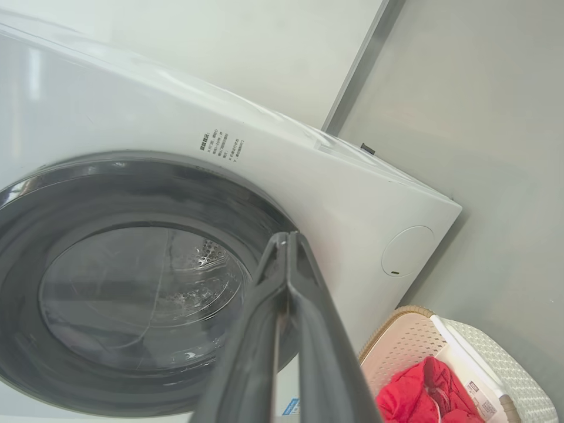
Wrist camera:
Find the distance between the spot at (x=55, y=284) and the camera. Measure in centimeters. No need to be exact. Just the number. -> 41
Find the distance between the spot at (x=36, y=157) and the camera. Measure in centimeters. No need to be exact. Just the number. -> 33
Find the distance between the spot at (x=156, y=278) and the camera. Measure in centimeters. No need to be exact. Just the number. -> 48
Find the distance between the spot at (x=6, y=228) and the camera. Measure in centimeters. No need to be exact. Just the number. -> 33
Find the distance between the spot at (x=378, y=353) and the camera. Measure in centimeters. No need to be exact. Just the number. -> 47
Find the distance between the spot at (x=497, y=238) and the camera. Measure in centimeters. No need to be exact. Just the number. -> 46
